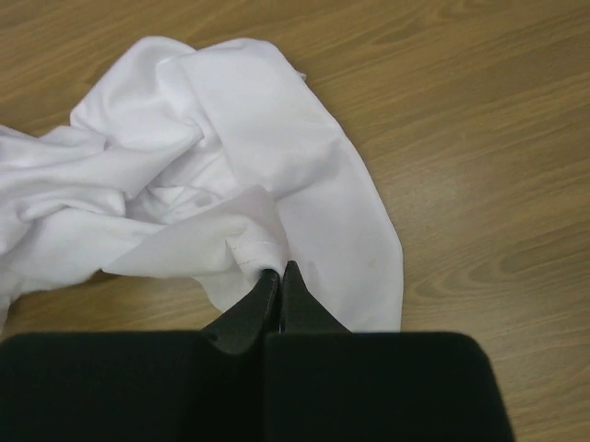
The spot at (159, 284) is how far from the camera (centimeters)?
about 32 cm
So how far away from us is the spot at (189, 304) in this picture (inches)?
about 12 in
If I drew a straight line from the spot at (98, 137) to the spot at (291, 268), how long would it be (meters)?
about 0.25 m
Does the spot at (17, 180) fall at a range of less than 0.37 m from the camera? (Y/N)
Y
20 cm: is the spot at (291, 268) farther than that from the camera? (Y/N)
N
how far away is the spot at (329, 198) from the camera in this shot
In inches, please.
about 11 in
